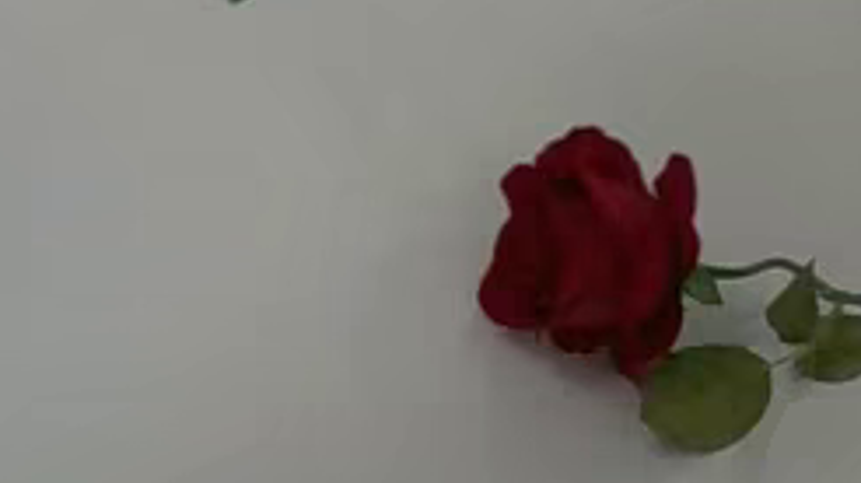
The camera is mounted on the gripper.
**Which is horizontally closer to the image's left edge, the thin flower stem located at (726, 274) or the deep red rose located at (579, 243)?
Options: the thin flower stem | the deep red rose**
the deep red rose

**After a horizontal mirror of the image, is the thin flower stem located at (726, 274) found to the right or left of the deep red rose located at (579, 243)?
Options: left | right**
left

